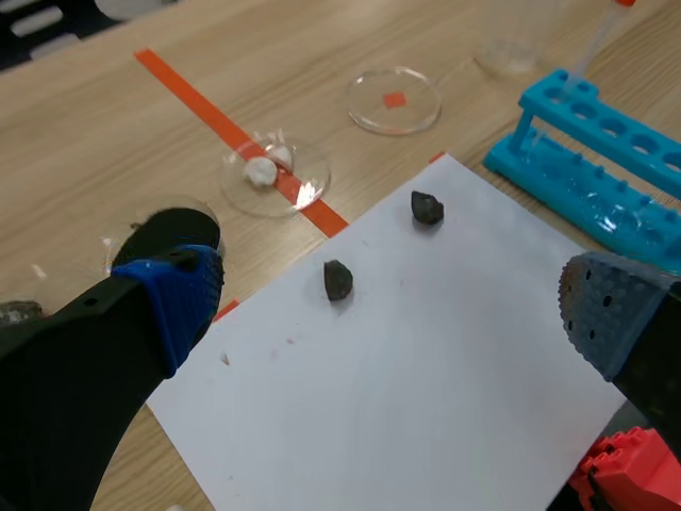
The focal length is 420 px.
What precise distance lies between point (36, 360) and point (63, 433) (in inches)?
0.55

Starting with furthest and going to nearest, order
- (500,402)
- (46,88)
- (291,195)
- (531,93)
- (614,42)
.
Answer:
(614,42) > (46,88) > (291,195) > (531,93) > (500,402)

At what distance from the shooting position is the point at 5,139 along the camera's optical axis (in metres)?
0.371

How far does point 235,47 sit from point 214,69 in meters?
0.043

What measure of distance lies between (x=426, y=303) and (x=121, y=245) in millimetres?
226

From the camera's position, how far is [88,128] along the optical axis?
379 mm

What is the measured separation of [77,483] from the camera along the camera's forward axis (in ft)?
0.226

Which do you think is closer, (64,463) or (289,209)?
(64,463)

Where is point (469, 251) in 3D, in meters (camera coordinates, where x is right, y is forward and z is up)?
(0.092, 0.309, 0.009)

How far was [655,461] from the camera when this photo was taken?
19.9 cm

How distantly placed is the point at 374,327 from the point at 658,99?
0.372m

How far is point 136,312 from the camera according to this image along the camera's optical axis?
0.083 metres

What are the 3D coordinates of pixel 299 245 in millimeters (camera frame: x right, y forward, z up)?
(-34, 311, 14)

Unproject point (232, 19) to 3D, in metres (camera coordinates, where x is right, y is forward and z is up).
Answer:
(-0.129, 0.476, 0.280)

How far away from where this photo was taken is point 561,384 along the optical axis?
0.256 metres

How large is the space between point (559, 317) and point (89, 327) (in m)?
0.283

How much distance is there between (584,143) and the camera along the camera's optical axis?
0.277 metres

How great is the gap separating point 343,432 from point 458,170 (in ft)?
0.750

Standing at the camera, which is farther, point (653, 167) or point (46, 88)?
point (46, 88)

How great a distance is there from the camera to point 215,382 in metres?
0.257

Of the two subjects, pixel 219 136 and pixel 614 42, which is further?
pixel 614 42

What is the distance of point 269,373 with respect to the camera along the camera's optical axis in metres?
0.260

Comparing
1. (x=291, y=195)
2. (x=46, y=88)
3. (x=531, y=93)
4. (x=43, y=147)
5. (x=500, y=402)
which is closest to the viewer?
(x=500, y=402)
